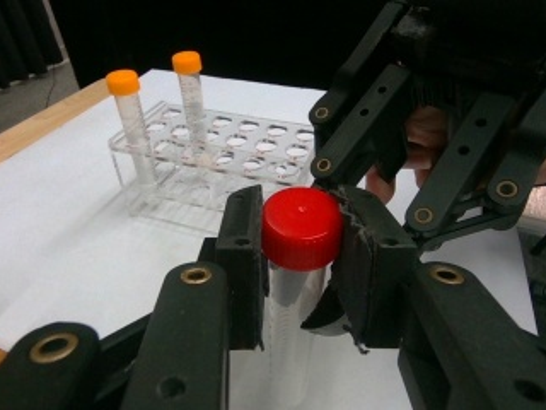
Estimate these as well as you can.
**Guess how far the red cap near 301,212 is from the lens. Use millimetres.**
Roughly 86 millimetres

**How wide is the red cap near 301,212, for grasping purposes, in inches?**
Roughly 0.7 inches

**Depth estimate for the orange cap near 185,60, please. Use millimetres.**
Roughly 279 millimetres

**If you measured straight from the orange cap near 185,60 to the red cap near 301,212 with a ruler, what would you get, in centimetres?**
Roughly 23.3 centimetres

